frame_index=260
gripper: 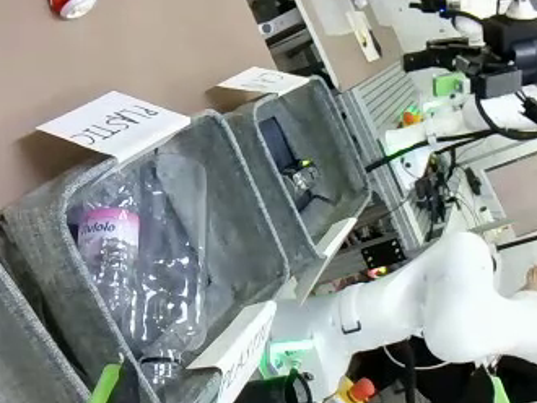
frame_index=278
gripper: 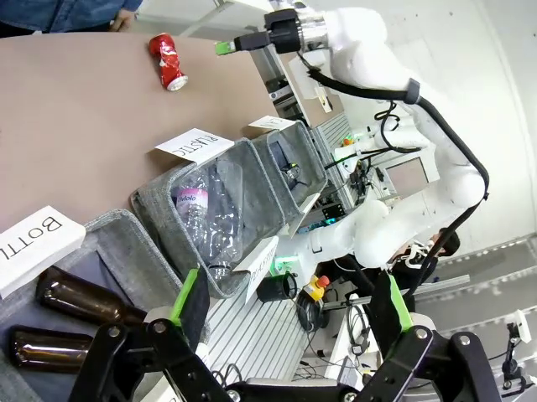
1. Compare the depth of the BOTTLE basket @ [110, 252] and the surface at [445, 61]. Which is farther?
the surface at [445, 61]
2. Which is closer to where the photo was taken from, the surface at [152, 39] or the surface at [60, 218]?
the surface at [60, 218]
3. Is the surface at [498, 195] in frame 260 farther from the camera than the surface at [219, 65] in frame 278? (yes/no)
yes
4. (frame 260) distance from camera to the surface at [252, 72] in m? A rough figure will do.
0.88 metres
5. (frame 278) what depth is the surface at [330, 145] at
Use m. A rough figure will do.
1.89 metres
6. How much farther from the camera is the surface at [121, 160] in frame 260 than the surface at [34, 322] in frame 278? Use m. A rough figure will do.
0.20 metres
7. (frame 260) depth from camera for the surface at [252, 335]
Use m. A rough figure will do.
0.62 metres
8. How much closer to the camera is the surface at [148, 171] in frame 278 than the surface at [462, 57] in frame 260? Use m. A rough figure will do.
0.14 metres
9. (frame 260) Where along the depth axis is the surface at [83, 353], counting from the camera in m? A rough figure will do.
0.45 metres
